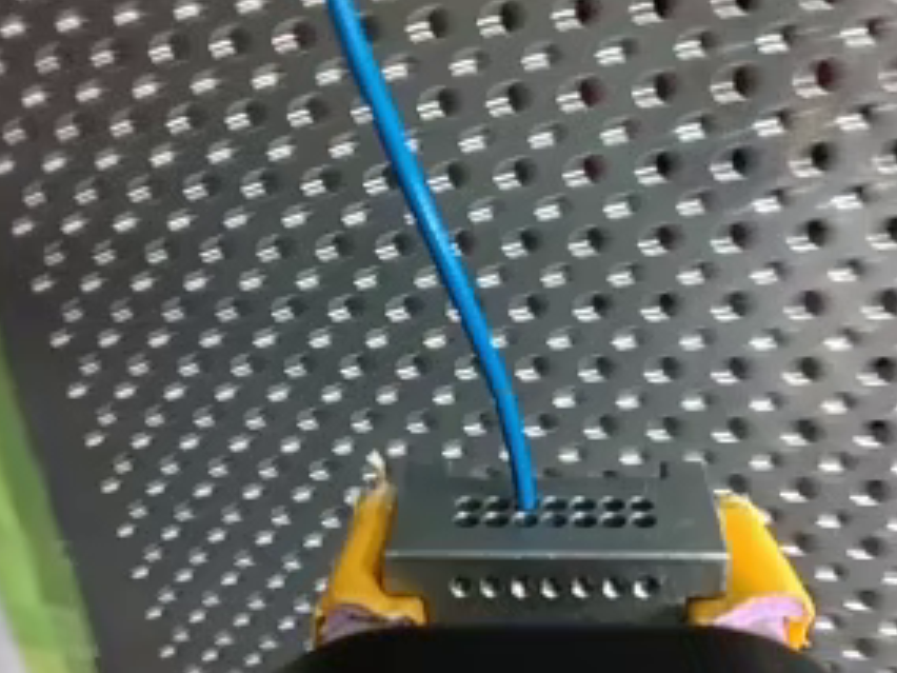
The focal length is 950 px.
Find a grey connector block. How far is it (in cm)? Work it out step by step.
Location: (614, 554)
Endpoints: (390, 541), (724, 545)
Size in pixels = √((724 - 390)² + (545 - 541)²) = 334 px
True size ≈ 4.1 cm
Distance = focal length · true size / size in pixels = 950 · 4.1 / 334 = 11.7 cm
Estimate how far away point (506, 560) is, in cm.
11.3
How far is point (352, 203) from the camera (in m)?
0.283
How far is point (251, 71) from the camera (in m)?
0.272
